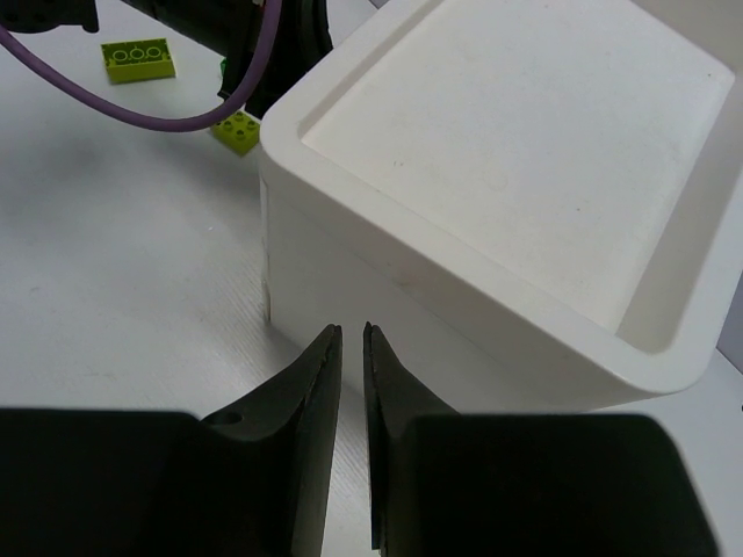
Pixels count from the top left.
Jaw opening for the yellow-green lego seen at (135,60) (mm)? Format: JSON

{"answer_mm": 40}

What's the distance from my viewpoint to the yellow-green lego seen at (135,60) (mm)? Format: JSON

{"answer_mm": 460}

